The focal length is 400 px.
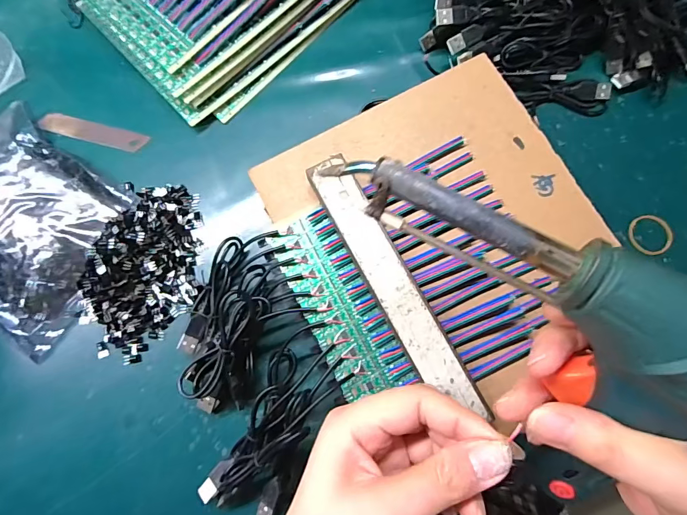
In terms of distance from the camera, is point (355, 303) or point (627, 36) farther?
point (627, 36)

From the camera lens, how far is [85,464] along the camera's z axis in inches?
11.56

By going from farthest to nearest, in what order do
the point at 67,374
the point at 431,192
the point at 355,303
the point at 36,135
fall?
the point at 36,135 → the point at 67,374 → the point at 355,303 → the point at 431,192

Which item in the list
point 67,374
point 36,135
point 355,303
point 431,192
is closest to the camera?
point 431,192

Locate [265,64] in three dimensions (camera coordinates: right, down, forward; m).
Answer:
(-0.068, -0.169, 0.352)

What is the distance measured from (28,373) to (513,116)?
0.42m

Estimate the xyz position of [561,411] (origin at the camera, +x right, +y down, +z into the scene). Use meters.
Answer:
(0.090, 0.064, 0.167)

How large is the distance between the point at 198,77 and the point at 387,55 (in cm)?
16.2

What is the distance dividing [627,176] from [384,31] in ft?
0.79

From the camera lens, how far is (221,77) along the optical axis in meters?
0.34

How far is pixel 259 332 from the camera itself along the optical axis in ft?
1.01

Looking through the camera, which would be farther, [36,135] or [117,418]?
[36,135]

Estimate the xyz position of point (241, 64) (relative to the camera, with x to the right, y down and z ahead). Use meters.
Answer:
(-0.087, -0.164, 0.342)

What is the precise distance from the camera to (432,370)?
24.7 centimetres

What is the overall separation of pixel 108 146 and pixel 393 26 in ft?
0.90

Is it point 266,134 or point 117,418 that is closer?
point 117,418

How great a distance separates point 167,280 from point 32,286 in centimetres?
9.8

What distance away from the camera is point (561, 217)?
28.9cm

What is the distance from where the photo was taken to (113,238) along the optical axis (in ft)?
1.02

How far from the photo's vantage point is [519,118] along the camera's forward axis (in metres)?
0.30

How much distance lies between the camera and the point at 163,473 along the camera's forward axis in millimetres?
290

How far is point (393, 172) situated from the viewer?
0.521 ft

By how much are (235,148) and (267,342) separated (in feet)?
0.54
